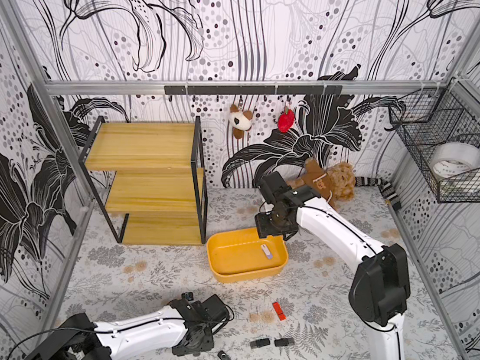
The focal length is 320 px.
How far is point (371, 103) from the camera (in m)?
1.007
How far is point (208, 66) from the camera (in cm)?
91.3
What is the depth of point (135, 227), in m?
1.113
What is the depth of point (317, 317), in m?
0.912
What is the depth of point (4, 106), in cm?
78.9
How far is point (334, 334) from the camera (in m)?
0.878
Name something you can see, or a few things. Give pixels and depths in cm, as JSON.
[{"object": "black usb drive clear cap", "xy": [253, 345], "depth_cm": 86.1}, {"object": "black hanging rail", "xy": [328, 90], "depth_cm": 92.8}, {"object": "white tape roll", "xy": [449, 158], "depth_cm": 75.3}, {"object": "striped black white object", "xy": [386, 188], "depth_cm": 123.1}, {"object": "hanging red plush", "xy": [286, 120], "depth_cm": 96.3}, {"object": "hanging brown white plush", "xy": [240, 121], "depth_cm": 96.3}]
